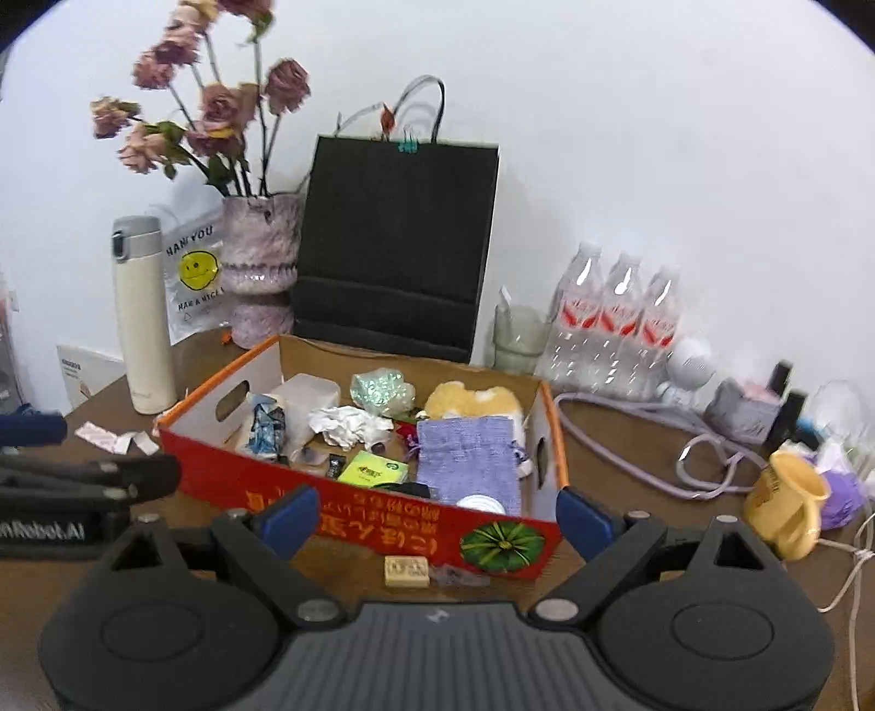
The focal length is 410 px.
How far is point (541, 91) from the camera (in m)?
0.448
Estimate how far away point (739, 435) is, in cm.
54.4
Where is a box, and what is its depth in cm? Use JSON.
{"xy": [396, 524], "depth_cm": 27.4}
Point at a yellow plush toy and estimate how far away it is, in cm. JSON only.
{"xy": [451, 398], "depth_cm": 43.5}
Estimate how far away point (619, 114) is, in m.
0.441
